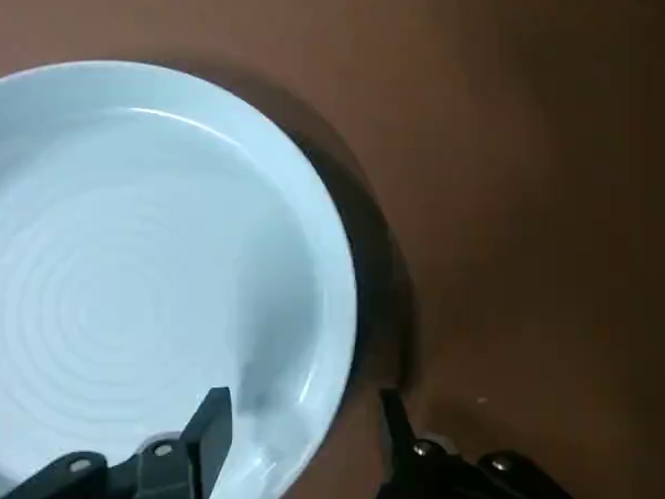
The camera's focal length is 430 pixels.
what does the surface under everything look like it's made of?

it looks like smooth brown wood or a wood-like laminate, though it's hard to be certain in the dim light.

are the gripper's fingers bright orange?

no, they're black

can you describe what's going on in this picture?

a pale round plate sits on a brown surface, partly cut off by the left edge of the view. two black gripper fingers reach in from the bottom, one over the plate and the other just to the right of it. the lighting is dim, and the right side is quite dark.

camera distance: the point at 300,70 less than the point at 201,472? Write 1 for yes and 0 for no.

0

